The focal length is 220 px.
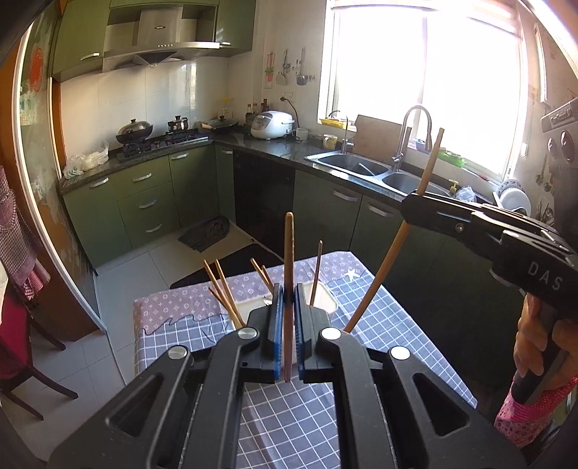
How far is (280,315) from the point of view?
0.094 m

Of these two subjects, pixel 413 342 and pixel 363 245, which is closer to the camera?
pixel 413 342

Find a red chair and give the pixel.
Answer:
[14, 346]

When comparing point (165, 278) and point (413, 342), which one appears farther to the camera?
point (165, 278)

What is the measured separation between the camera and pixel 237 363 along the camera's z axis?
62mm

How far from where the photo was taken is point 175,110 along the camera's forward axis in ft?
5.467

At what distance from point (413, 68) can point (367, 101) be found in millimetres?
442

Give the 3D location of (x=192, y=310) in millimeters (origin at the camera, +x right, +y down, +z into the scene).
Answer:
(-213, 166, 446)

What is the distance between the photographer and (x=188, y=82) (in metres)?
1.606

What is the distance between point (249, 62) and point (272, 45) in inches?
11.78

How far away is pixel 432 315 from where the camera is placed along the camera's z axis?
84.2 cm

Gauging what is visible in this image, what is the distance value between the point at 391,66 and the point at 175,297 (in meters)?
1.698

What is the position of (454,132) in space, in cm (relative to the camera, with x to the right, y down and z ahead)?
(102.5, -63.5, 96.4)

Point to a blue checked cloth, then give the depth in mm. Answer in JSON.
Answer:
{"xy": [289, 414], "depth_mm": 281}

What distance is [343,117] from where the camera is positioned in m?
1.445

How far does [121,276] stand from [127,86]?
5.305ft

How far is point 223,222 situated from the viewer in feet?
6.593

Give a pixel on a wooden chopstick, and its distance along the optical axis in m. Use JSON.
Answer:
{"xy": [289, 252], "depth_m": 0.130}

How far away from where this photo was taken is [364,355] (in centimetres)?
6.5

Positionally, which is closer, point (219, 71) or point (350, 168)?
point (350, 168)

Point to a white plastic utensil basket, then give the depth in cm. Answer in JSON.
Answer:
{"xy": [327, 301], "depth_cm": 31.2}

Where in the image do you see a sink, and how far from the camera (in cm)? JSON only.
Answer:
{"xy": [361, 167], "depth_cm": 114.5}
